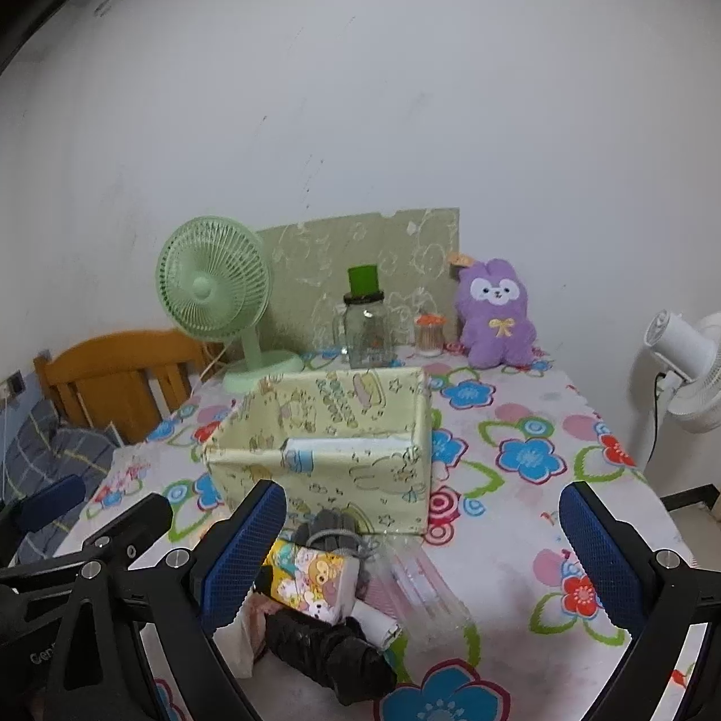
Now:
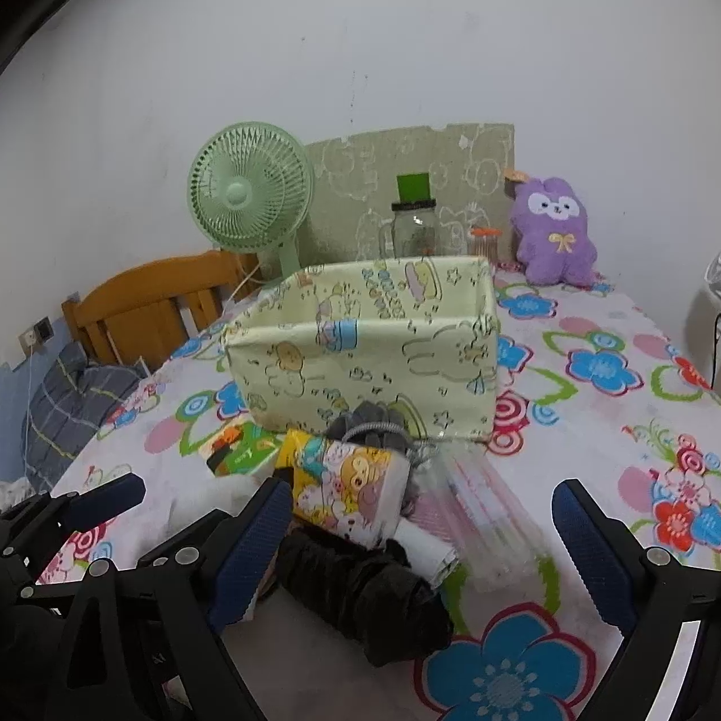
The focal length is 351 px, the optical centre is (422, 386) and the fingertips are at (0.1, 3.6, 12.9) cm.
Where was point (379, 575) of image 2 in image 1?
[341, 644]
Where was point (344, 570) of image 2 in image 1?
[317, 640]
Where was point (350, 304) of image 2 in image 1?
[307, 409]
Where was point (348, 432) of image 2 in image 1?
[311, 537]
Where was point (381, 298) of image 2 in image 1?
[333, 404]
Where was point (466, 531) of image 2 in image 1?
[405, 608]
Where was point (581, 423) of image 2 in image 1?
[504, 512]
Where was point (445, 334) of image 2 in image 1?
[382, 463]
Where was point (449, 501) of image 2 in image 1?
[392, 585]
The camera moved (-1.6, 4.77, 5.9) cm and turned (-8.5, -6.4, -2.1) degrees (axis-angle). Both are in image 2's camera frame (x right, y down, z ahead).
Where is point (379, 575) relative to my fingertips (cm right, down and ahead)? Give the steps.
Same point in image 1: (341, 644)
Lens distortion: too large to triangulate
Depth ≈ 12.5 cm
Right of the camera ≈ -1.7 cm
Down from the camera ≈ 7.5 cm
From the fingertips = (right, down, depth) − fingertips = (-1.7, 7.5, 12.5) − (0.1, 3.6, 12.9) = (-1.8, 3.9, -0.4) cm
Between the fingers? no
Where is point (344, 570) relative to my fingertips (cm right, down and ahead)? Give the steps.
Same point in image 1: (317, 640)
Lens distortion: too large to triangulate
Depth ≈ 14.5 cm
Right of the camera ≈ -3.6 cm
Down from the camera ≈ 8.6 cm
From the fingertips = (right, down, depth) − fingertips = (-3.6, 8.6, 14.5) − (0.1, 3.6, 12.9) = (-3.7, 5.0, 1.6) cm
Between the fingers? no
